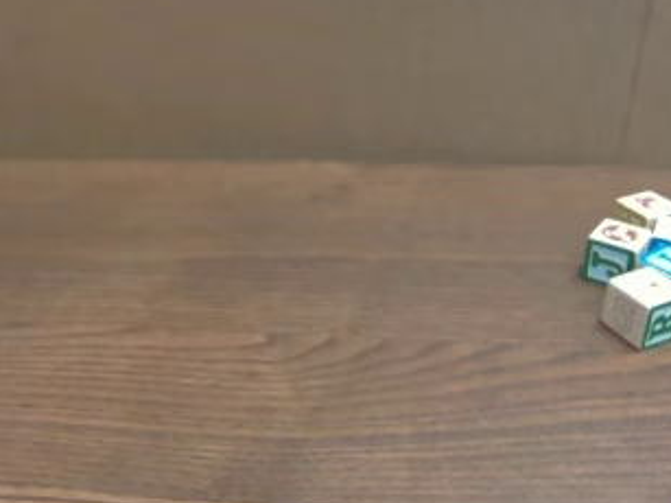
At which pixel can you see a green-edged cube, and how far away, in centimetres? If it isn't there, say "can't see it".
(648, 307), 37.6 centimeters
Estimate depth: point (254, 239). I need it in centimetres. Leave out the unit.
51.0
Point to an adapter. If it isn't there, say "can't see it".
can't see it
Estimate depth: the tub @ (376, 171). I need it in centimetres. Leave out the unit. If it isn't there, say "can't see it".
can't see it
